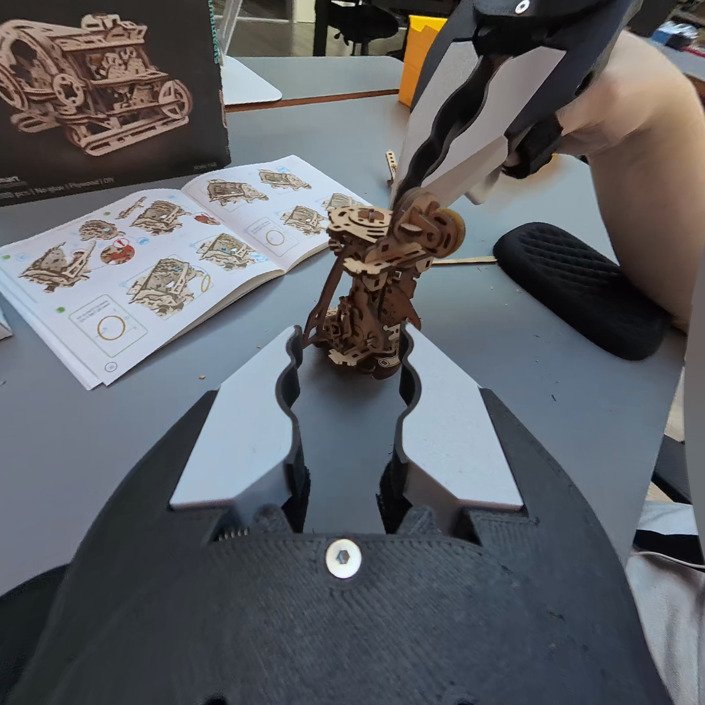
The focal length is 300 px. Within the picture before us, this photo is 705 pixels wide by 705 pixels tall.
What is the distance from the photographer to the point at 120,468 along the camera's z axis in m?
0.154

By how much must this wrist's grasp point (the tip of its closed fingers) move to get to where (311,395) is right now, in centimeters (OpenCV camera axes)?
(-2.7, 4.3, 4.5)

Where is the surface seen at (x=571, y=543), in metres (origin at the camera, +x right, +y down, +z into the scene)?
(0.041, 0.036, 0.055)

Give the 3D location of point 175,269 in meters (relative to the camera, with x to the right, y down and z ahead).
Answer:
(-0.130, -0.061, 0.217)

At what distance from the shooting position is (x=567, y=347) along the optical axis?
0.273 metres

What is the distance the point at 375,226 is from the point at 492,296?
0.625 feet

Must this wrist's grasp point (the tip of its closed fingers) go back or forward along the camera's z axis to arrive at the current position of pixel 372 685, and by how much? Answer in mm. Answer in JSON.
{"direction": "back", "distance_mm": 115}

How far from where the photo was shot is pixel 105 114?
228 millimetres

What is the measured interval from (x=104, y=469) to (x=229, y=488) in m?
0.136

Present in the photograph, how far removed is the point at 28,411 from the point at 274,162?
1.056 ft

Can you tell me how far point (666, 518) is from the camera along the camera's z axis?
24.0 cm

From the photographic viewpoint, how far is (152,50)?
0.218 m

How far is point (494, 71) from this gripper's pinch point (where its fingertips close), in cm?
16.6

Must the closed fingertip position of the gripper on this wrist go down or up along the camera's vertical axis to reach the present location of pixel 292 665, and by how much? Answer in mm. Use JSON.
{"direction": "down", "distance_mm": 56}

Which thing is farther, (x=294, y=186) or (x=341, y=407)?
(x=294, y=186)

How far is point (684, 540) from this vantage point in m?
0.194

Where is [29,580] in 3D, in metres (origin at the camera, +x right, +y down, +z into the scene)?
(-0.130, 0.092, 0.119)

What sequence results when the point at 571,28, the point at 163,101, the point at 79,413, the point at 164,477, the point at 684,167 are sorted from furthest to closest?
the point at 163,101 → the point at 684,167 → the point at 79,413 → the point at 571,28 → the point at 164,477

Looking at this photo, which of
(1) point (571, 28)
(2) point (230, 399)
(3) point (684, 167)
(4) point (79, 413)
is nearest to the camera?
(2) point (230, 399)

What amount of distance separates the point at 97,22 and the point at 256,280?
0.189 meters

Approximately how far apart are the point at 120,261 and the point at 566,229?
1.652ft

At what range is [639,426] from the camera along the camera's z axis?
23.8 centimetres

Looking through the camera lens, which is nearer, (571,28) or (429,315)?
(571,28)

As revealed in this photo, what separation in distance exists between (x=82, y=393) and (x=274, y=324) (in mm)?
119

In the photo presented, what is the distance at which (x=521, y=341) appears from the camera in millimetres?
265

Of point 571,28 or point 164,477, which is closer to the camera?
point 164,477

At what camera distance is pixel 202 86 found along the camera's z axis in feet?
0.829
